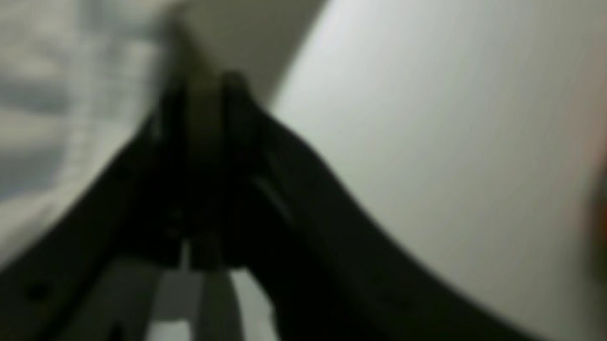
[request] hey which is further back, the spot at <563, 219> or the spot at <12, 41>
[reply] The spot at <563, 219>
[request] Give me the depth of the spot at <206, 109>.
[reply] Roughly 9.4 centimetres
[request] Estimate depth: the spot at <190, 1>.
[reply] Roughly 12.5 centimetres
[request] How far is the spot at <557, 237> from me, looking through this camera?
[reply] Roughly 14.8 centimetres
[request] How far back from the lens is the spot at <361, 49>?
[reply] Roughly 13.6 centimetres
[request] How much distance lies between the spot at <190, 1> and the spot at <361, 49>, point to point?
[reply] Roughly 5.1 centimetres
